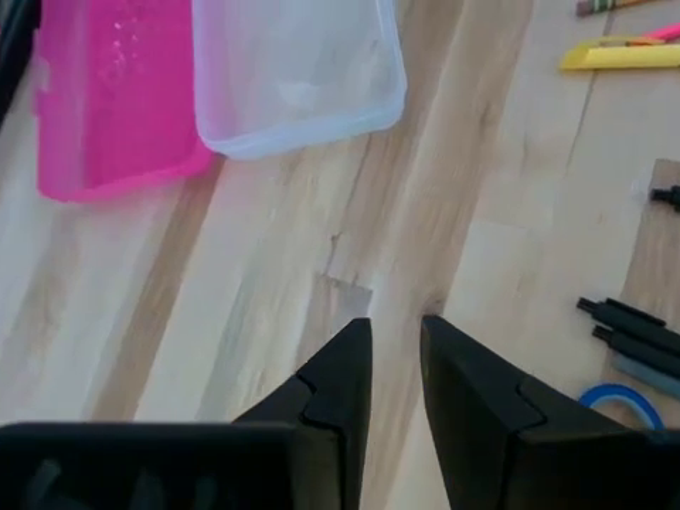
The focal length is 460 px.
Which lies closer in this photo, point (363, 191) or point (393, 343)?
point (393, 343)

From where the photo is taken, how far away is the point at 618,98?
25.8 cm

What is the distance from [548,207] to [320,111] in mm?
158

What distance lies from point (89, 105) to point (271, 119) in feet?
0.529

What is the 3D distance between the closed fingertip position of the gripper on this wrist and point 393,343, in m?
0.163

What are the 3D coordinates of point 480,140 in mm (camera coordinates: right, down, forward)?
(86, -69, 277)

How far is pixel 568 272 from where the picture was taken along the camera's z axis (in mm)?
248

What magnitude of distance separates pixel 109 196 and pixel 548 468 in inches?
14.24

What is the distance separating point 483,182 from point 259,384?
0.184m

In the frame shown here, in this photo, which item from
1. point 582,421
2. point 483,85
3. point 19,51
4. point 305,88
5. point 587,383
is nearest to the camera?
point 582,421

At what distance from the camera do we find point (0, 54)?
398mm

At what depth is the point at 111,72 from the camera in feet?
1.218

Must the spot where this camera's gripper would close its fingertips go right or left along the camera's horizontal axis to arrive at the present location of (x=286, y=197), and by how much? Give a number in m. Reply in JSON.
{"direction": "left", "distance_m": 0.049}

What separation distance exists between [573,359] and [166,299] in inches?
10.11

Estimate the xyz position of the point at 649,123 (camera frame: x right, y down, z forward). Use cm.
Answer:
(17.4, -7.4, 25.1)

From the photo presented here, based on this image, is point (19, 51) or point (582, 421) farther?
point (19, 51)

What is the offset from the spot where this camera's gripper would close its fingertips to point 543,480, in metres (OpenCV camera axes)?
(0.009, 0.005, -0.059)

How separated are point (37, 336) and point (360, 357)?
348mm

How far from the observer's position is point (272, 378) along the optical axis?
0.934ft

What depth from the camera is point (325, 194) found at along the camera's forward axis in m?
0.299

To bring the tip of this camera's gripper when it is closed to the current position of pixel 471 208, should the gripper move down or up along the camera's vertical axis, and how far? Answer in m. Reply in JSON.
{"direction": "up", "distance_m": 0.047}

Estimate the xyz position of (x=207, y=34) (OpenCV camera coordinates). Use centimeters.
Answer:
(-9.6, -15.9, 33.5)

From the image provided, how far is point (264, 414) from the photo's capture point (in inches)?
2.49

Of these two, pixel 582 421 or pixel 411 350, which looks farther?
pixel 411 350

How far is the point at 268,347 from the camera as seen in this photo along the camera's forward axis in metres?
0.290

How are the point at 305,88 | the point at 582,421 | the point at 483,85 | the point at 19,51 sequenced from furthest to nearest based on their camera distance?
the point at 19,51, the point at 305,88, the point at 483,85, the point at 582,421

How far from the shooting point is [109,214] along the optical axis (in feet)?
1.140
